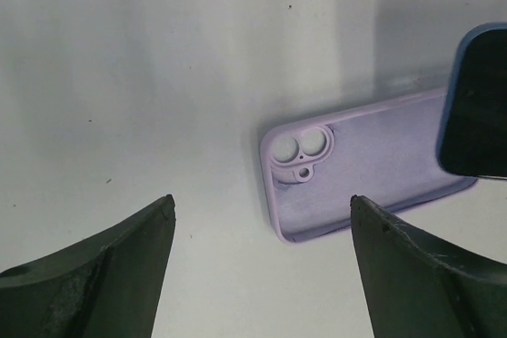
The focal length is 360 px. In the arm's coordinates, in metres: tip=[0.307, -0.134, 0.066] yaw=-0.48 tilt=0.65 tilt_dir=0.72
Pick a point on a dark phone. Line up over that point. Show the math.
Dark phone: at (495, 135)
Going straight down, the gripper lands at: (236, 164)
Gap right in the image ≈ 0.102 m
Gap up in the image ≈ 0.025 m
Image right, in the arm's axes = (cos(yaw), sin(yaw)) = (cos(-0.48), sin(-0.48)) = (0.887, -0.462)
Image up, in the arm's axes = (-sin(yaw), cos(yaw)) = (0.462, 0.887)
Move = gap right * image right + gap up * image up = 0.102 * (0.887, -0.462) + 0.025 * (0.462, 0.887) = (0.102, -0.025) m
New position = tip + move = (0.307, -0.134) + (0.102, -0.025) = (0.409, -0.159) m
Length of the move = sqrt(0.102^2 + (-0.025)^2) = 0.105 m
Already lined up (within 0.02 m)? 0.105 >= 0.02, so no
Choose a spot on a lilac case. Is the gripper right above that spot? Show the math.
Lilac case: at (376, 154)
Going straight down, the gripper lands at: (236, 164)
Gap right in the image ≈ 0.089 m
Gap up in the image ≈ -0.001 m
Image right, in the arm's axes = (cos(yaw), sin(yaw)) = (cos(-0.48), sin(-0.48)) = (0.887, -0.462)
Image up, in the arm's axes = (-sin(yaw), cos(yaw)) = (0.462, 0.887)
Move = gap right * image right + gap up * image up = 0.089 * (0.887, -0.462) + (-0.001) * (0.462, 0.887) = (0.078, -0.042) m
New position = tip + move = (0.307, -0.134) + (0.078, -0.042) = (0.385, -0.176) m
Length of the move = sqrt(0.078^2 + (-0.042)^2) = 0.089 m
Lined up (within 0.02 m)? 0.089 >= 0.02, so no
